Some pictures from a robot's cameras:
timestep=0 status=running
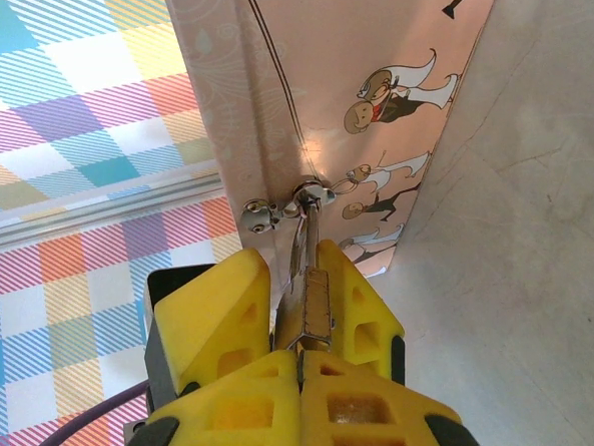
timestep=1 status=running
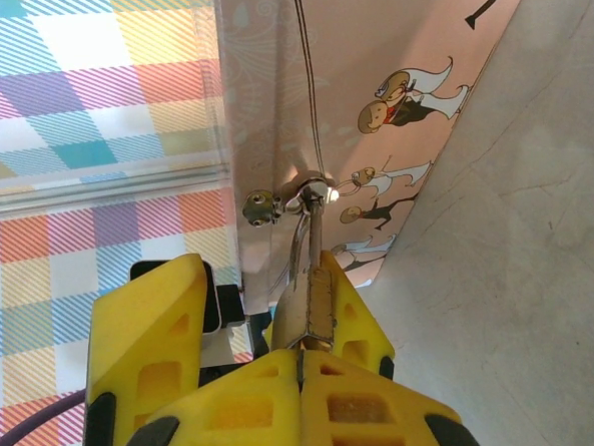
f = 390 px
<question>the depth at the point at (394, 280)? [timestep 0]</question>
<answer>25.1 cm</answer>
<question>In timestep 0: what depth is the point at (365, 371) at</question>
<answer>7.8 cm</answer>
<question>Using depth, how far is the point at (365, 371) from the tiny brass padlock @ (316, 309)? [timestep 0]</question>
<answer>3.0 cm</answer>
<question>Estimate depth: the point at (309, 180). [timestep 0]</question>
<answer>14.9 cm</answer>
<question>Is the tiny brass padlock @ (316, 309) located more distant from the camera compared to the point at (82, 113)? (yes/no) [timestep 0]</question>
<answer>No</answer>
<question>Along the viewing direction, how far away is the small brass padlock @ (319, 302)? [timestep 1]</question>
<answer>11.0 cm</answer>
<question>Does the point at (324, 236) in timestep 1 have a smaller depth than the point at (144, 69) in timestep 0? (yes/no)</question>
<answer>Yes</answer>
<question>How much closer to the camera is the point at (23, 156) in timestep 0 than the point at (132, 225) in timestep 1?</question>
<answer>20.3 cm</answer>
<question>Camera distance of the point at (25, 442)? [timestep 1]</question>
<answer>66.8 cm</answer>
